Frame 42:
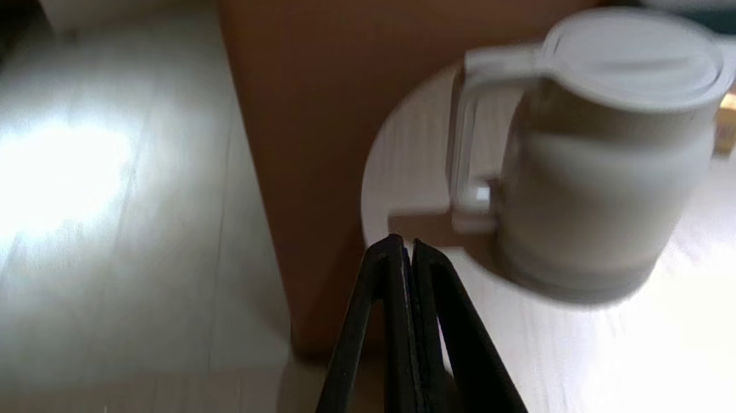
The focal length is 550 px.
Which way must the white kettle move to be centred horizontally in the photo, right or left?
Left.
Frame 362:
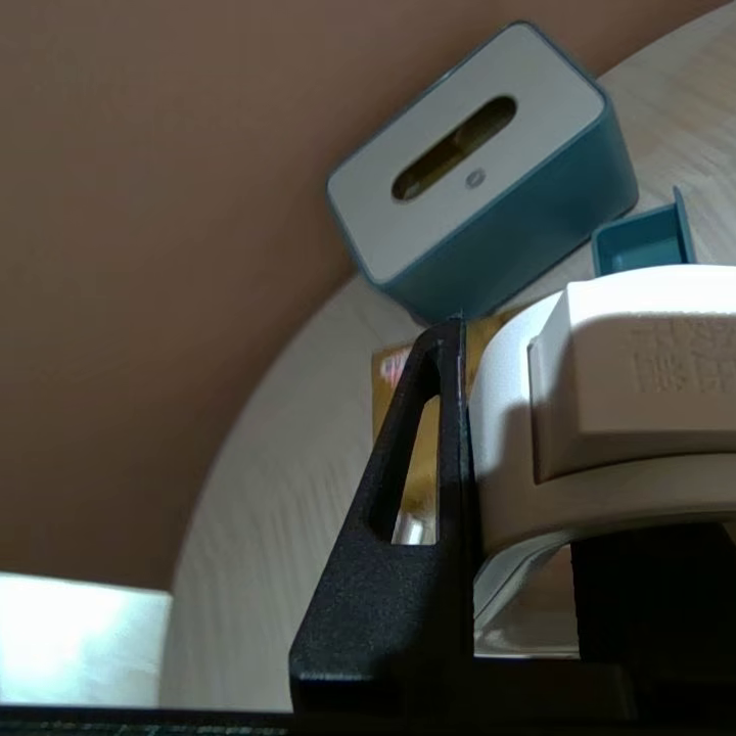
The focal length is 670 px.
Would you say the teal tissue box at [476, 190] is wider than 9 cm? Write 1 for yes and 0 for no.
1
